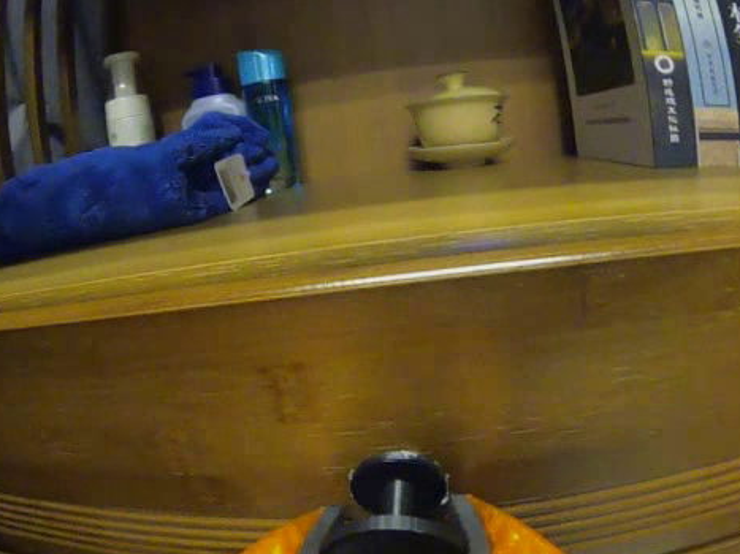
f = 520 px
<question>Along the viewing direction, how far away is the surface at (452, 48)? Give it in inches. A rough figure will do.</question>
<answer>18 inches.</answer>
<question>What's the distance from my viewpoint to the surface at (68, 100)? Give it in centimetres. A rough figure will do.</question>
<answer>38 centimetres.</answer>
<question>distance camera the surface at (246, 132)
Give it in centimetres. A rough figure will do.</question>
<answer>37 centimetres.</answer>
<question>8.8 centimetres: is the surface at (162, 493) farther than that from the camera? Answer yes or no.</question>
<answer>Yes.</answer>
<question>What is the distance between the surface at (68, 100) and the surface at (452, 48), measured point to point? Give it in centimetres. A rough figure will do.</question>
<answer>36 centimetres.</answer>
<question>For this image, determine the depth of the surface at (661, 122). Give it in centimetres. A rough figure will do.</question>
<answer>26 centimetres.</answer>
